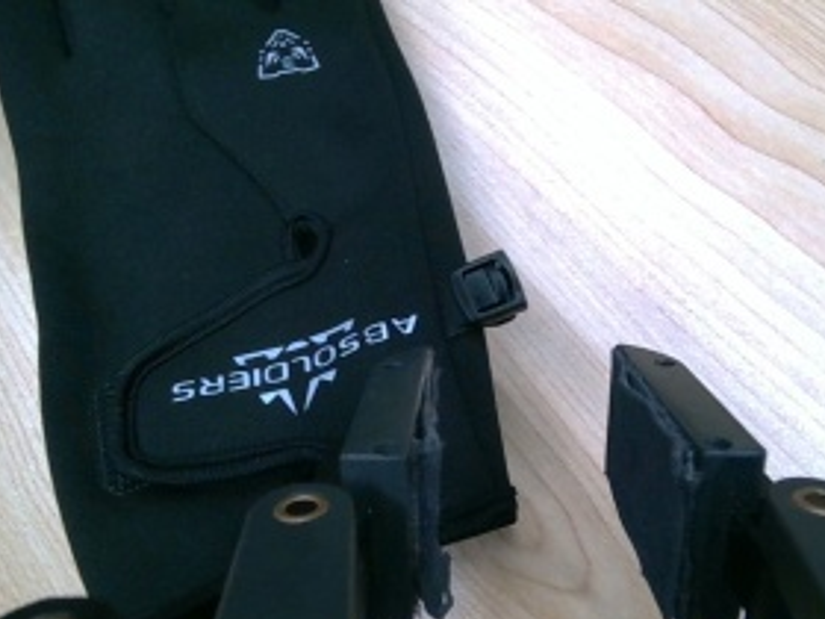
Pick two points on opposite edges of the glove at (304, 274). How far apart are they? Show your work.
Physical size: about 9.0 cm
Edges: (39, 314), (462, 251)
Size in the image = sqrt((462 - 39)^2 + (314 - 251)^2) = 428 px
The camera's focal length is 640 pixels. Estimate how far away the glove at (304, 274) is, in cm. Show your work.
Distance = focal length * physical size / size in the image = 640 * 9.0 / 428 = 13.5 cm
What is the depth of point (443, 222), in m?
0.136
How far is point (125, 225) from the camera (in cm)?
13.4
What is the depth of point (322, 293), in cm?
12.2
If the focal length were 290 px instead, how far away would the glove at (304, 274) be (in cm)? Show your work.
Distance = focal length * physical size / size in the image = 290 * 9.0 / 428 = 6.1 cm
